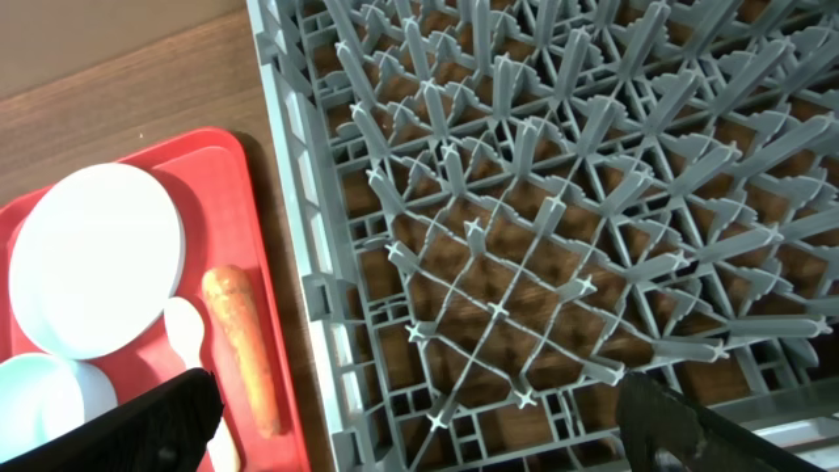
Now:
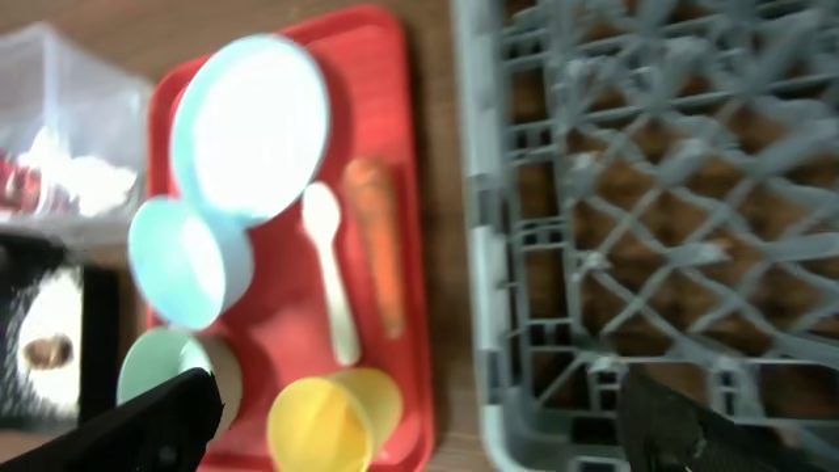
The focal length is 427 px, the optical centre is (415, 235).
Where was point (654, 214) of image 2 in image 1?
[478, 277]
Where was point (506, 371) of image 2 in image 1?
[368, 448]
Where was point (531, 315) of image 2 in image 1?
[391, 387]
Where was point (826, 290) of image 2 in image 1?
[605, 317]
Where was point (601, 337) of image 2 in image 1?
[452, 395]
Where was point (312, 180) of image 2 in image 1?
[172, 294]
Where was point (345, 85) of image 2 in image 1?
[196, 200]
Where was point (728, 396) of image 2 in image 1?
[561, 422]
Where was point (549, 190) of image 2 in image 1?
[392, 270]
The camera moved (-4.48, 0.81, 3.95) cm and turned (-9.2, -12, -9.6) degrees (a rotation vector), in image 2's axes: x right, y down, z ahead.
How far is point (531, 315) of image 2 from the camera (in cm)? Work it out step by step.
In image 1: (391, 387)
Lens distortion: small
Without the rotation = (391, 387) rotated by (9.2, 12, 9.6) degrees = (461, 315)
Disparity in x = 461 − 531 = -70 px
Pixels from centre = 461 − 415 = 46 px
Depth = (focal length × move right − pixels from centre × move ahead) ÷ disparity = (427 × (-4.48) − 46 × 3.95) ÷ (-70) = (-1912.96 − 181.7) ÷ (-70) = -2094.66 ÷ (-70) = 29.9 cm
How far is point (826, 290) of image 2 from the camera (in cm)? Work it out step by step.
In image 1: (605, 317)
Lens distortion: small
Without the rotation = (605, 317) rotated by (9.2, 12, 9.6) degrees = (705, 294)
Disparity in x = 705 − 826 = -121 px
Pixels from centre = 705 − 415 = 290 px
Depth = (focal length × move right − pixels from centre × move ahead) ÷ disparity = (427 × (-4.48) − 290 × 3.95) ÷ (-121) = (-1912.96 − 1145.5) ÷ (-121) = -3058.46 ÷ (-121) = 25.3 cm
